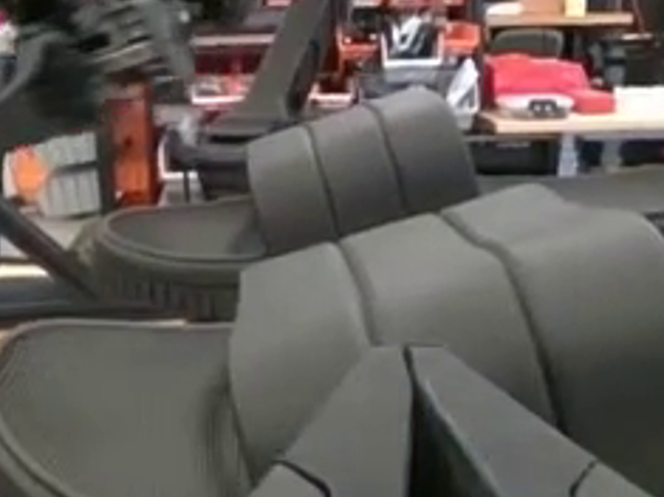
Using depth, how far is the spot at [532, 159] from the spot at [357, 153]? Report lengths in inches. Roughly is fine. Just the number.
Answer:
93
Using depth, how far is the spot at [199, 12] from the spot at [74, 295]? Report lengths in inches. Roughly is fine. Just the number.
Answer:
10
Using depth, how far is the spot at [467, 40] from the spot at [620, 278]? Report lengths in inches. Roughly is fine. Just the number.
Answer:
87
How much farther than the spot at [620, 278] is the spot at [467, 40] from the camera? Report lengths in inches. Roughly is fine. Just the number.
Answer:
84
depth of the spot at [357, 153]
Report lengths in inches. Roughly is fine. Just the number.
Answer:
12
what depth is the spot at [532, 159] at
Report lengths in inches. Roughly is fine. Just the number.
Answer:
102
The spot at [74, 295] or the spot at [617, 235]: which one is nearer the camera?
Answer:
spot at [617, 235]
